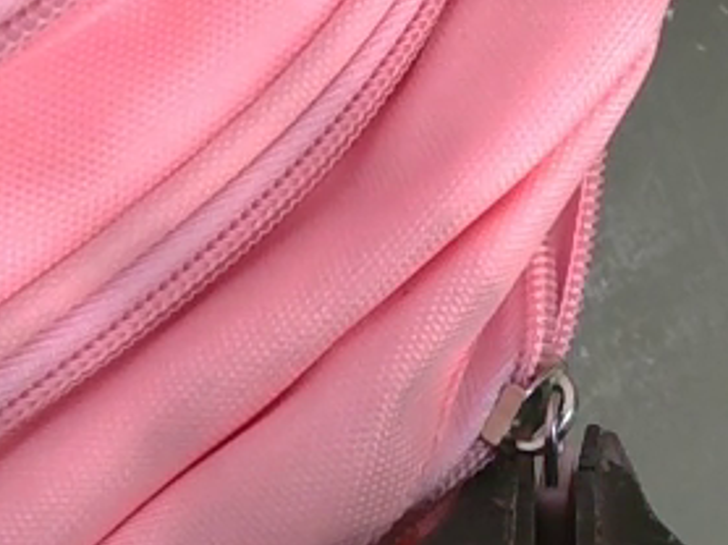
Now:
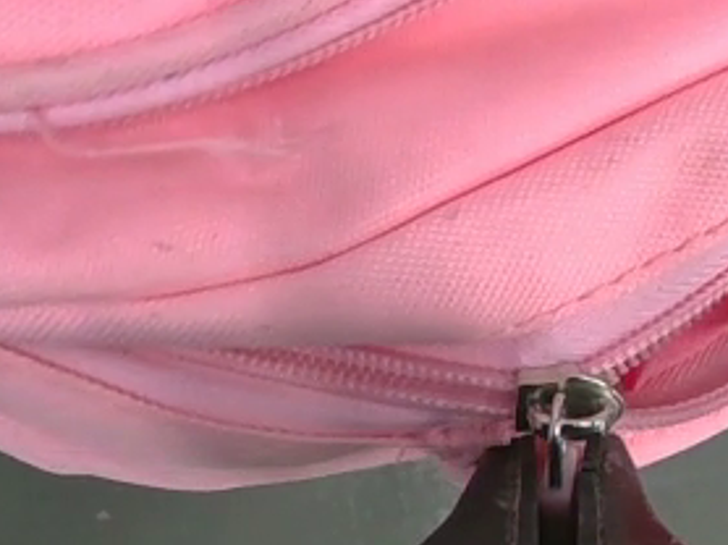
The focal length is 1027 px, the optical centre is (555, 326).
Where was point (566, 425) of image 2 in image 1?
moved
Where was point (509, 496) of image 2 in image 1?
on the gripper
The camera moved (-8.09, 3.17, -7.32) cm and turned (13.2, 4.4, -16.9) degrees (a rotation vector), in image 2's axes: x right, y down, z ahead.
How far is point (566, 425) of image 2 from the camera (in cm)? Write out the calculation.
Match in image 1: it moved, so can't triangulate
Estimated depth ≈ 12.3 cm
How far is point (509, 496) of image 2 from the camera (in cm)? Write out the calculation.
Match in image 1: it moves with the camera, so can't triangulate
Estimated depth ≈ 11.3 cm
